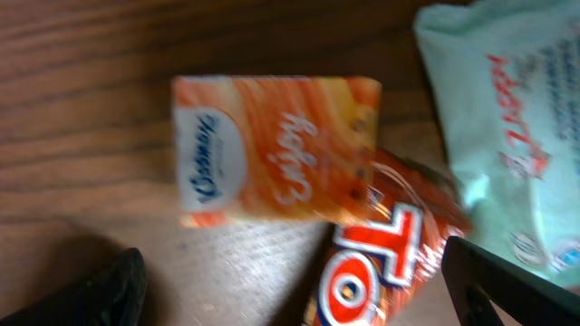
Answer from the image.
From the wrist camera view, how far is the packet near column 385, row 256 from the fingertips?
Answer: Around 5 cm
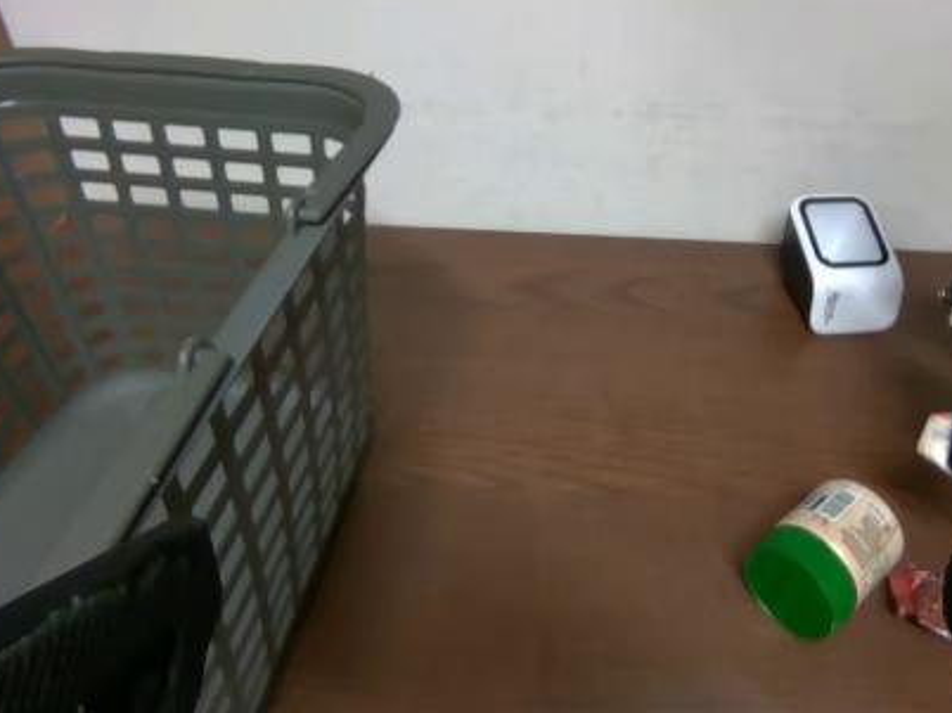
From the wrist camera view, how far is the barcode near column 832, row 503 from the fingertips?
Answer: Around 44 cm
